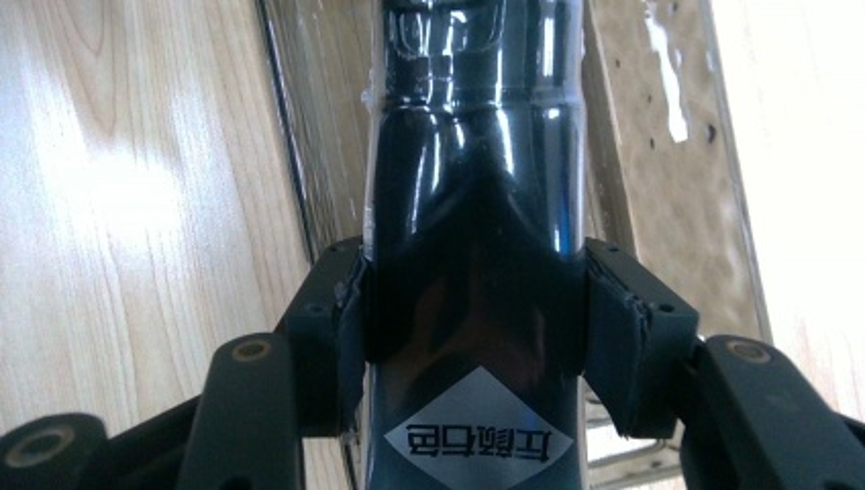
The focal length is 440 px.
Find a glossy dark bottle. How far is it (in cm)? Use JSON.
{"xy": [476, 341], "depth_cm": 8.4}
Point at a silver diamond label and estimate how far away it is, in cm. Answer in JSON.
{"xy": [476, 437], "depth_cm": 8.5}
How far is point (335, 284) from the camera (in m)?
0.081
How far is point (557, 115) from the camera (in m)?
0.082
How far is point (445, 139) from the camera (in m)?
0.081
